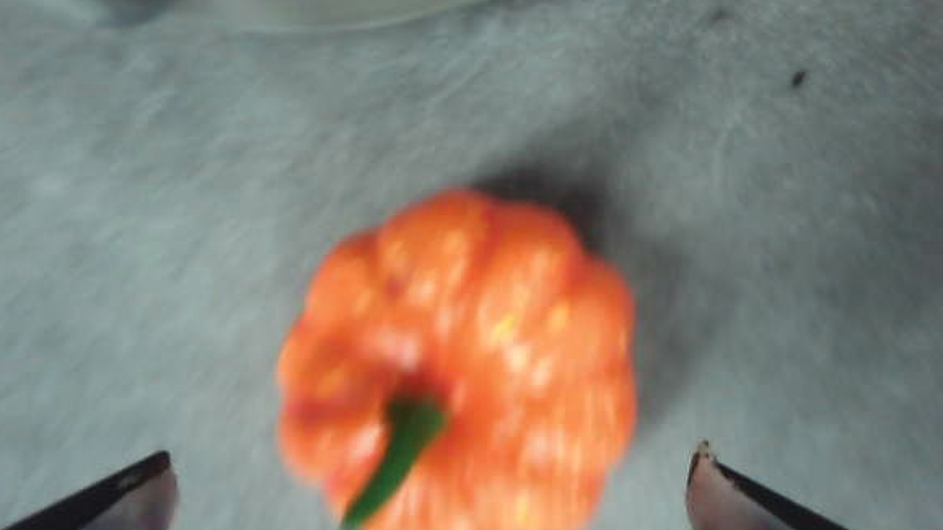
L/R offset to the orange pumpkin at pixel (456, 380) from the tips? Answer: About 0.5 cm to the right, I think.
How far in the gripper's pointing direction does the orange pumpkin at pixel (456, 380) lie beyond the fingertips? Answer: It's 2.2 cm.
